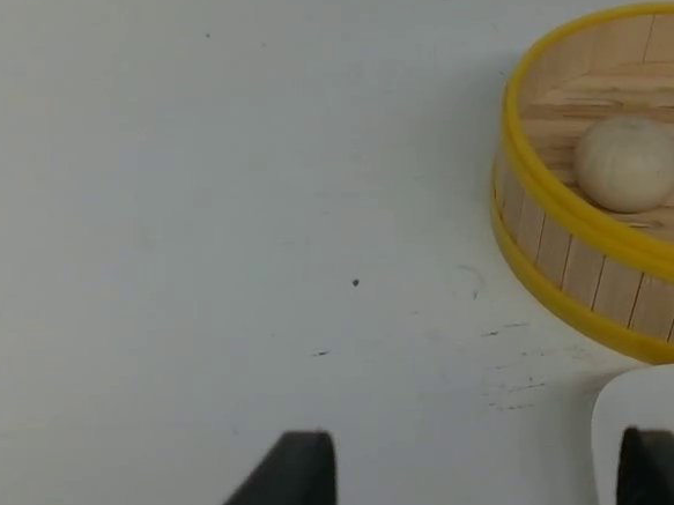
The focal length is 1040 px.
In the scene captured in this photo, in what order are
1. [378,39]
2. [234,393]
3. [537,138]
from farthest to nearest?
[378,39] → [537,138] → [234,393]

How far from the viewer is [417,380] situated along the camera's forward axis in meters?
0.469

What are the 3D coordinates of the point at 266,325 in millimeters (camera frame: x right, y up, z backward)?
(-33, -34, -493)

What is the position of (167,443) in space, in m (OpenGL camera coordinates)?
(-0.070, -0.079, -0.447)

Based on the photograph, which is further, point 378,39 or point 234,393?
point 378,39

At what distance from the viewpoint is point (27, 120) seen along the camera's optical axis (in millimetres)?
603

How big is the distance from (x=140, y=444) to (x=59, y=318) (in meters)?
0.084

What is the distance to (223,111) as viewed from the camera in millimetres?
610

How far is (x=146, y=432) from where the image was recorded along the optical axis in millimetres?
451

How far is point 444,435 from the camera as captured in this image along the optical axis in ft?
1.470

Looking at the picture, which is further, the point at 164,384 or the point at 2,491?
the point at 164,384

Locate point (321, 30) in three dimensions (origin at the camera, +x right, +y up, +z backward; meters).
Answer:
(-0.010, 0.143, -0.673)

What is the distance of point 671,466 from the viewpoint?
10.2 cm

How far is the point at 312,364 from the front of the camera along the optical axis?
47.7 centimetres

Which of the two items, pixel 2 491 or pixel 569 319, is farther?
pixel 569 319

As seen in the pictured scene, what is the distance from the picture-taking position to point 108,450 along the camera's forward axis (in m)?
0.445

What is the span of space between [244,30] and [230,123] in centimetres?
9.6

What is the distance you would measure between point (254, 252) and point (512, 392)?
0.149 metres

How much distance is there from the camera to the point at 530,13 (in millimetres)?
691

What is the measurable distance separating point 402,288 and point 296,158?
11.3cm

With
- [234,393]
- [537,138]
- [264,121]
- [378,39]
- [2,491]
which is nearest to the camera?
[2,491]

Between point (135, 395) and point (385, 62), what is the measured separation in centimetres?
28.3

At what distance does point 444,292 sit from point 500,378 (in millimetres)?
58
